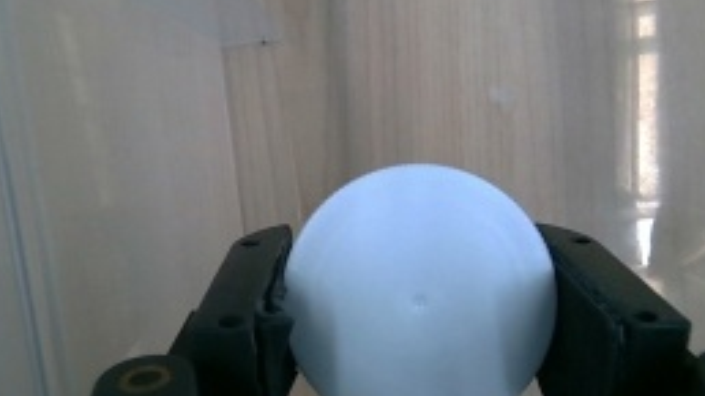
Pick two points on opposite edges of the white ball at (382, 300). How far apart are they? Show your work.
Actual size ≈ 4.0 cm
Edges: (285, 300), (553, 300)
Size in pixels = 553 − 285 = 268 px
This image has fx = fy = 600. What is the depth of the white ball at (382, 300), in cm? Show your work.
Distance from the camera = focal length × actual size ÷ size in pixels = 600 × 4.0 ÷ 268 = 9.0 cm
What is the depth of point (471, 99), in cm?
14.8
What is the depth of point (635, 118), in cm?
14.7
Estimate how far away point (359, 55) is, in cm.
14.7
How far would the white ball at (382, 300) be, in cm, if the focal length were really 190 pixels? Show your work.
Distance from the camera = focal length × actual size ÷ size in pixels = 190 × 4.0 ÷ 268 = 2.8 cm
